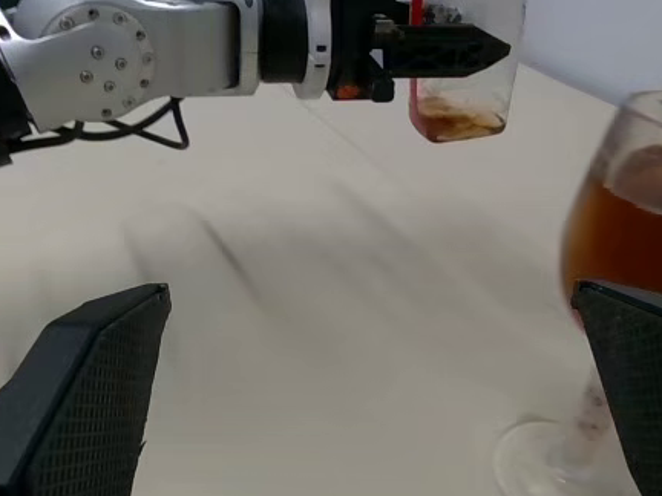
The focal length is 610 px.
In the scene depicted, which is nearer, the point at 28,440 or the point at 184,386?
the point at 28,440

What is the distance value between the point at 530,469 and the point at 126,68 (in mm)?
258

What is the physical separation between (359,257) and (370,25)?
0.526ft

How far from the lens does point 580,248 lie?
0.714ft

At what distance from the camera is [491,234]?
44.9 cm

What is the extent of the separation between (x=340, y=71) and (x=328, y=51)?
14 mm

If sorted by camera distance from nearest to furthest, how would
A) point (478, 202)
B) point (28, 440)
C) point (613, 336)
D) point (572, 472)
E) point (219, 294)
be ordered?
point (28, 440) → point (613, 336) → point (572, 472) → point (219, 294) → point (478, 202)

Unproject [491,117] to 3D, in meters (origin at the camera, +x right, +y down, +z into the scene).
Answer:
(0.094, -0.077, 0.355)

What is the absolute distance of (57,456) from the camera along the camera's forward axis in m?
0.063

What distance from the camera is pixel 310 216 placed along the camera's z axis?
17.69 inches

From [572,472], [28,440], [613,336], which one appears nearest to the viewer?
[28,440]

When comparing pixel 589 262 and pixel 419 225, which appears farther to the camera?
pixel 419 225

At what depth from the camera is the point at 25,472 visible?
5.7 centimetres

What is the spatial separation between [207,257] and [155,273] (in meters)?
0.036

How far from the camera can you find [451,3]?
0.318m

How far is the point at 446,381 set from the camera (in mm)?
316

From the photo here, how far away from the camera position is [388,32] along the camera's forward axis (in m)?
0.300

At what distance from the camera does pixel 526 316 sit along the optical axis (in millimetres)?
369

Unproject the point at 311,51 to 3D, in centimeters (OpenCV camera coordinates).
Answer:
(-0.9, -9.7, 29.6)

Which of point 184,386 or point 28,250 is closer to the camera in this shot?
point 184,386

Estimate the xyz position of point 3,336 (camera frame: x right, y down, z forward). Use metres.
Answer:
(-0.175, 0.047, 0.313)

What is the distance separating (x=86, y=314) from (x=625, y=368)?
0.257 feet

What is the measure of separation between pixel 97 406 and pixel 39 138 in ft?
0.844
